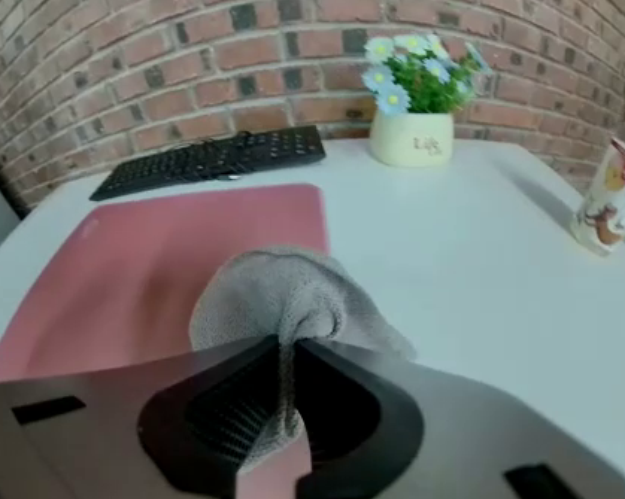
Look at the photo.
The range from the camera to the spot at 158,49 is 25 centimetres.
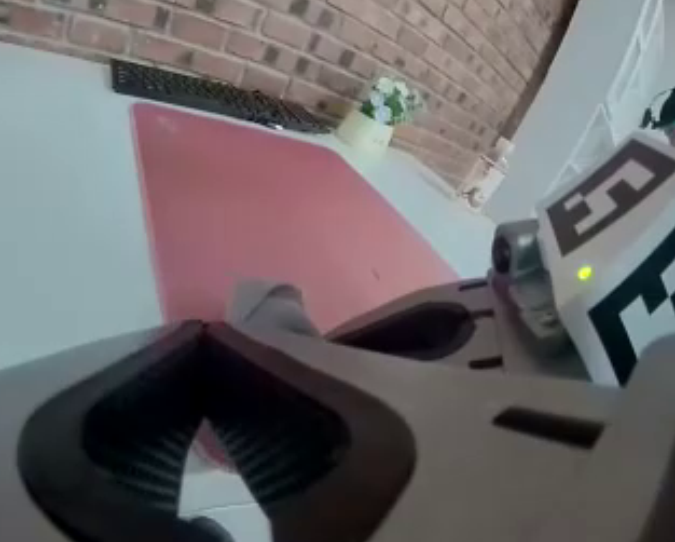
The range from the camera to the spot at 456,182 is 145 centimetres.
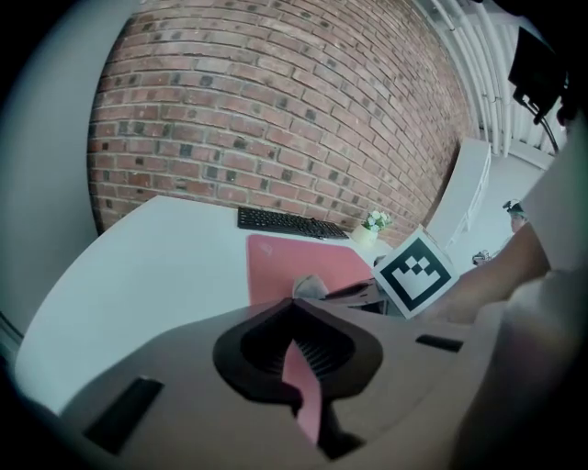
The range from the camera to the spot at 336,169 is 53 centimetres.
